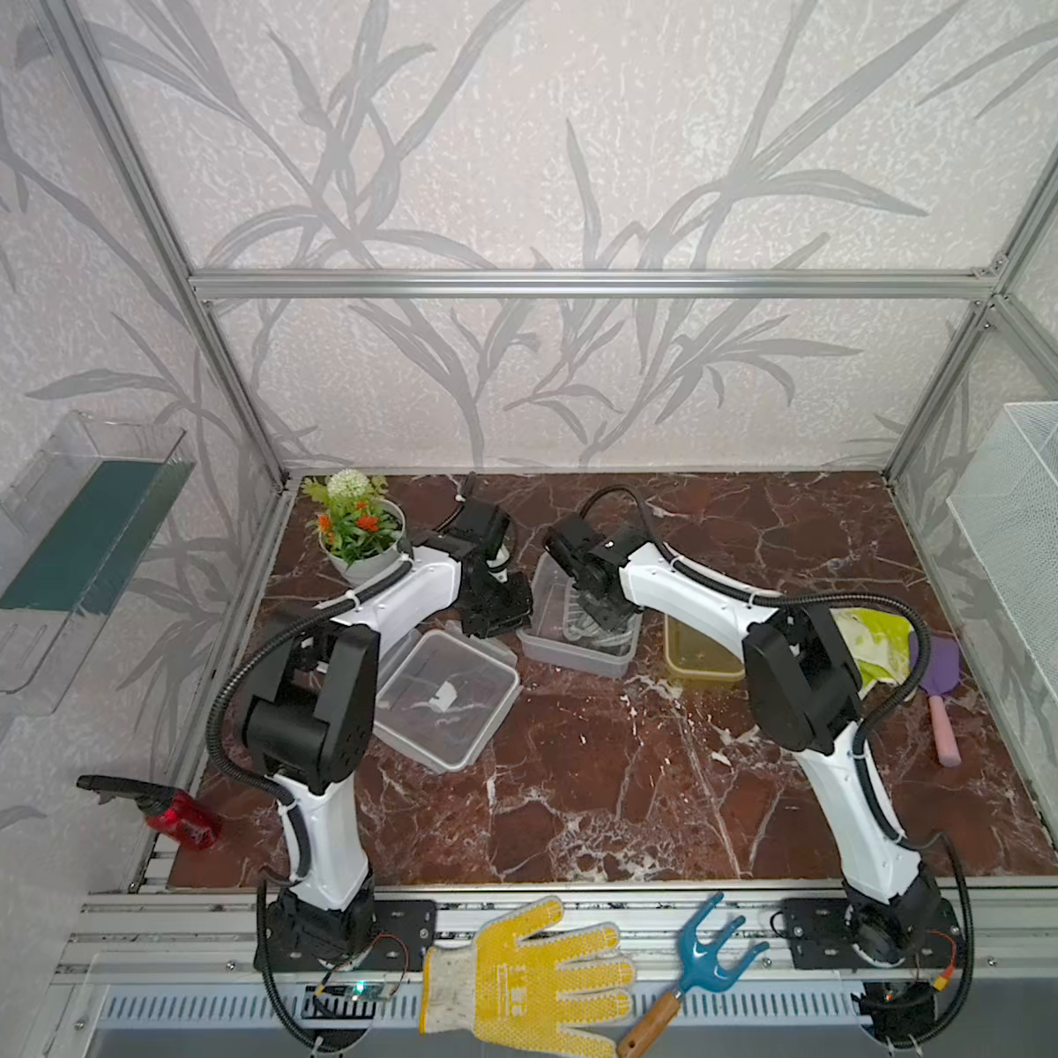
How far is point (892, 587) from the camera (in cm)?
108.0
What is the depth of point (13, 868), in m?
0.684
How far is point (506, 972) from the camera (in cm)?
72.1
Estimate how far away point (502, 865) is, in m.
0.804
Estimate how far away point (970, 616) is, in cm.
106.9
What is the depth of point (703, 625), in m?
0.651
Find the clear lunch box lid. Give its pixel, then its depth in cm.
(448, 701), 94.4 cm
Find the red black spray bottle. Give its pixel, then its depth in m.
(176, 816), 0.751 m
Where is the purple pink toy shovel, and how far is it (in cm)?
(941, 676), 95.7 cm
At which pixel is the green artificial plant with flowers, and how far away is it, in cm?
(353, 521), 94.3 cm
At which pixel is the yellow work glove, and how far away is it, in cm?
(514, 990), 71.1 cm
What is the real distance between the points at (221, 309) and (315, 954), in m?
0.892
